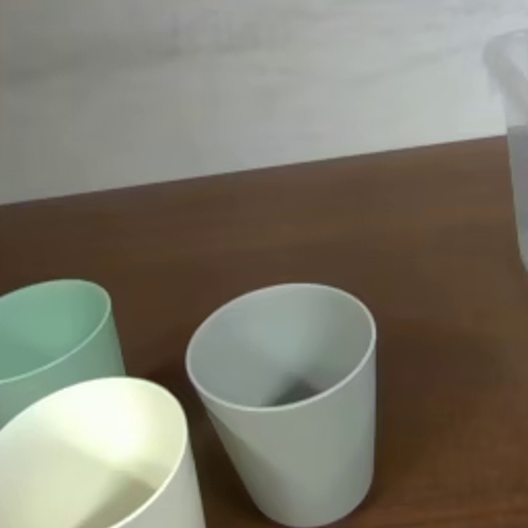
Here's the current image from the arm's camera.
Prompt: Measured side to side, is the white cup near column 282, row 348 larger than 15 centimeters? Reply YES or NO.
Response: NO

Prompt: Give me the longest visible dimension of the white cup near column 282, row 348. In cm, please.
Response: Roughly 10.1 centimeters at its longest.

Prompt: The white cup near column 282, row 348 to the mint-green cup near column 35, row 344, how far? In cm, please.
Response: They're about 13.3 centimeters apart.

